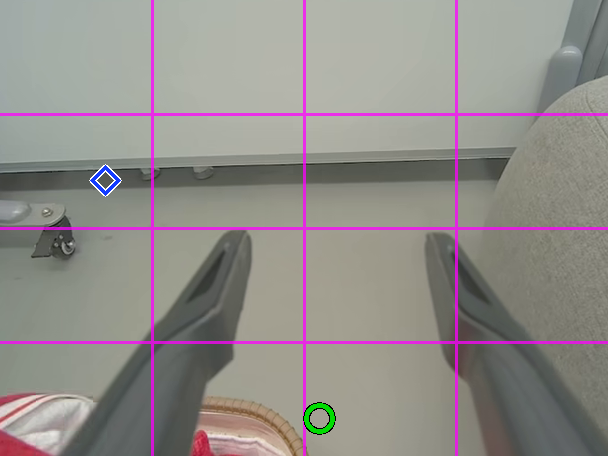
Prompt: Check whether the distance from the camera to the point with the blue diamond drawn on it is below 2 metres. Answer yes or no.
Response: Yes.

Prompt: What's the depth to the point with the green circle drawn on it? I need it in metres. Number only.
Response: 0.458

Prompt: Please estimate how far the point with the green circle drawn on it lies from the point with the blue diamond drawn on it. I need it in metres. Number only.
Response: 0.564

